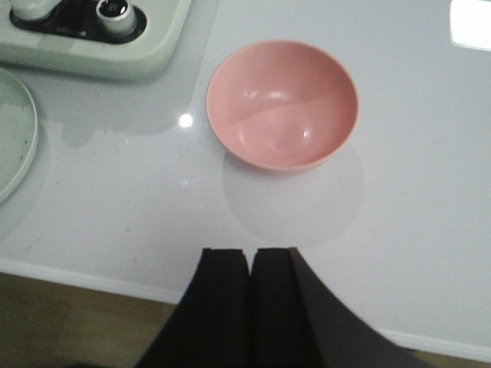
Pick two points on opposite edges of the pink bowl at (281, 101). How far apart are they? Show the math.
Actual span ≈ 13.5 cm
Edges: (206, 105), (357, 105)
Span in pixels = 357 - 206 = 151 px
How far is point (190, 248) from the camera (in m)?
0.339
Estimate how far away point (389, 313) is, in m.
0.317
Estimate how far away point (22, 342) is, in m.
1.059
